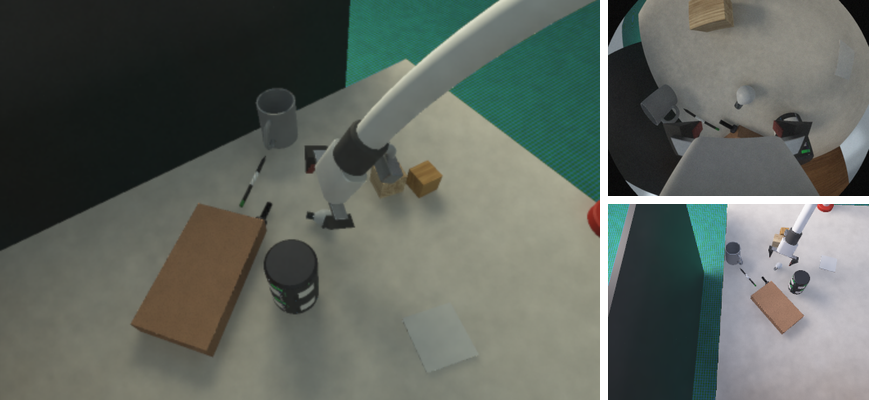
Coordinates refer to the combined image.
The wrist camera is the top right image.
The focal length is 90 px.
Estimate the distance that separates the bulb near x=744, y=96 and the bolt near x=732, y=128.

11.4 cm

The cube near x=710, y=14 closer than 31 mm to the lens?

No.

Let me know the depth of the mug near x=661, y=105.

It's about 15.0 cm away.

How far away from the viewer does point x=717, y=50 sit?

12.6 cm, roughly.

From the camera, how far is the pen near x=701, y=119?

23.0 cm or so.

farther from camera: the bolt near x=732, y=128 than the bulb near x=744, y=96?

Yes.

